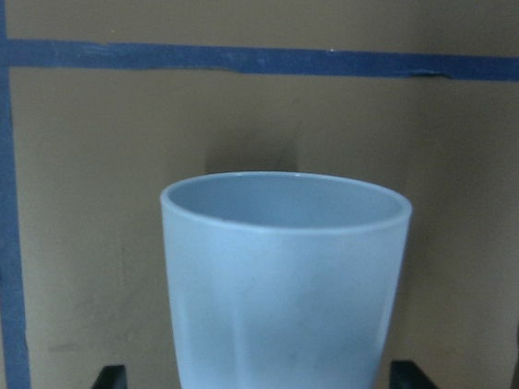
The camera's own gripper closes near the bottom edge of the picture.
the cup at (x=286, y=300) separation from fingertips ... 4.7 cm
